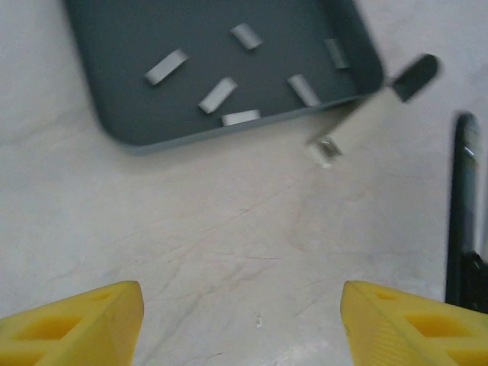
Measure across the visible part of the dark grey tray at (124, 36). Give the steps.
Physical size ≈ 27.3 cm
Edges: (85, 72), (382, 72)
Size in pixels = 382 − 85 = 297 px
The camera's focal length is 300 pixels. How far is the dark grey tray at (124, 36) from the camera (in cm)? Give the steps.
Depth = focal length × physical size / size in pixels = 300 × 27.3 / 297 = 27.6 cm
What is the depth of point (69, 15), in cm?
24.7
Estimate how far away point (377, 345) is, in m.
0.071
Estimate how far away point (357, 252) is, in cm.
28.8
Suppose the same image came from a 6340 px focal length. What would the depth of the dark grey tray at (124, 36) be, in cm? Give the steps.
Depth = focal length × physical size / size in pixels = 6340 × 27.3 / 297 = 582.8 cm
